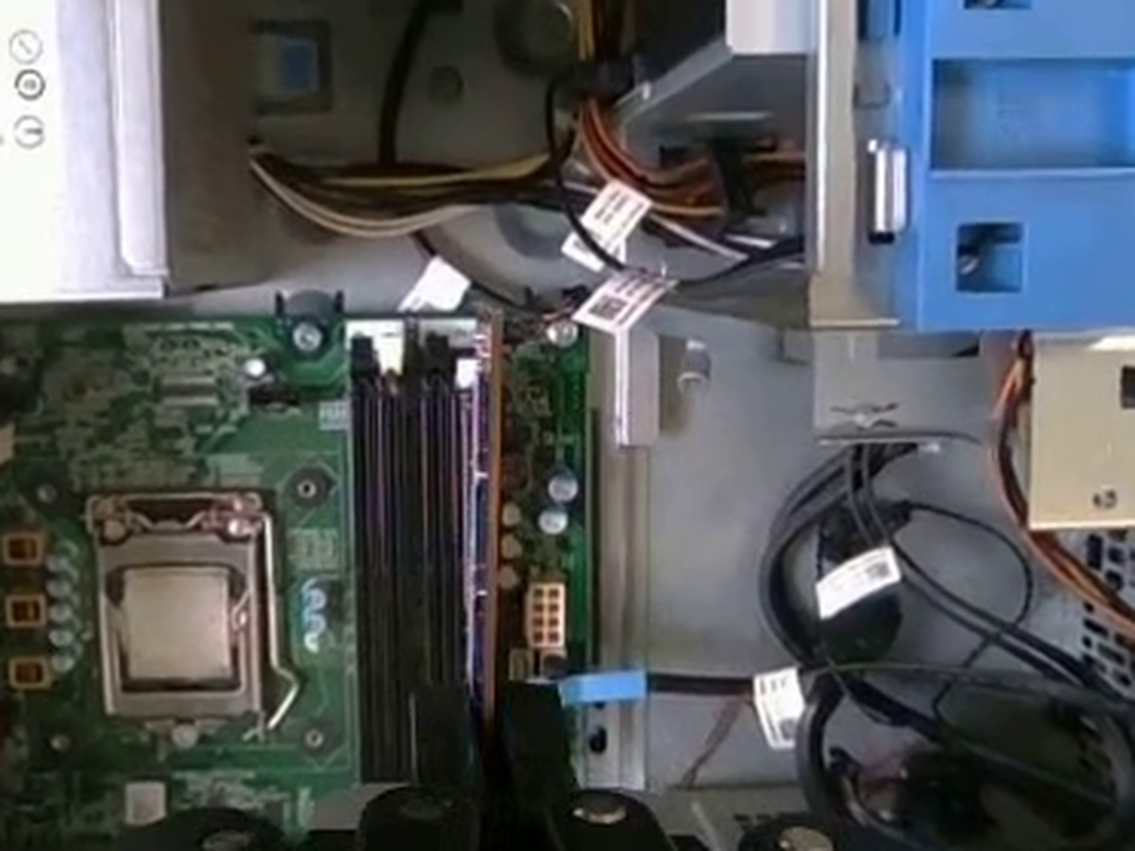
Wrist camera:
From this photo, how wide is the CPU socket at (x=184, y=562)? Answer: 50 mm
